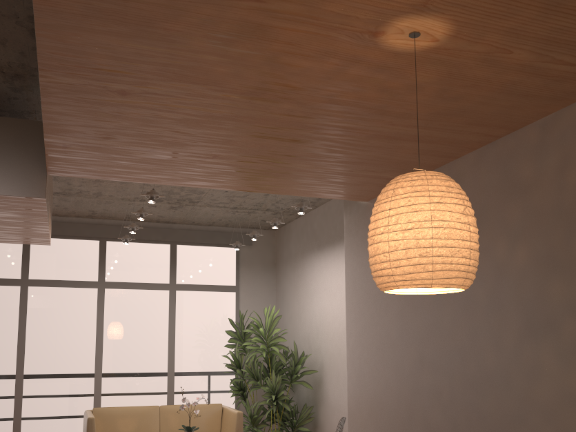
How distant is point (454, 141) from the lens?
12.4 feet

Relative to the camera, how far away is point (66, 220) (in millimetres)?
8621

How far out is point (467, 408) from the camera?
3.79m

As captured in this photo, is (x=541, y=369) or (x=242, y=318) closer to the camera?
(x=541, y=369)

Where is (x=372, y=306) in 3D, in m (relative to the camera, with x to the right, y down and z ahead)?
(0.70, 0.76, 5.06)

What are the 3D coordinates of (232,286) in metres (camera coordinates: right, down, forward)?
(-0.85, 1.07, 9.26)

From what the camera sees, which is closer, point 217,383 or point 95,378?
point 95,378

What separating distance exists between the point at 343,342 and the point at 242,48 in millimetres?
5074

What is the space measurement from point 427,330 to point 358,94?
195 centimetres

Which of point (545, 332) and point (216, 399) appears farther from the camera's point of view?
point (216, 399)

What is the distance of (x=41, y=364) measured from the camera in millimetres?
8100

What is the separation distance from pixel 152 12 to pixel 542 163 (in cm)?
222

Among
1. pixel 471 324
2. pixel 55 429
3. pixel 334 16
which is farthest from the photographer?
pixel 55 429

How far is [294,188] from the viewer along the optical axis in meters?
4.82

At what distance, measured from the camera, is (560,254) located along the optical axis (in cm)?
320

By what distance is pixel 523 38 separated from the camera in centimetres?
256

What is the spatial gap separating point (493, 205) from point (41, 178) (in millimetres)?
3102

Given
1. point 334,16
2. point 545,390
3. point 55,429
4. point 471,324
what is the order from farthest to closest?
point 55,429, point 471,324, point 545,390, point 334,16

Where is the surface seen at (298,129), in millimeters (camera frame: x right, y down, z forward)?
(59, -494, 3549)

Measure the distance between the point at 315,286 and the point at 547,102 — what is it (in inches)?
203

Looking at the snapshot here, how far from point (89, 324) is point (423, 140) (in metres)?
6.23

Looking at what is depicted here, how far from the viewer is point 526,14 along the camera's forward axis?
7.81 feet

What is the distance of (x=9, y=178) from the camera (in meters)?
4.31
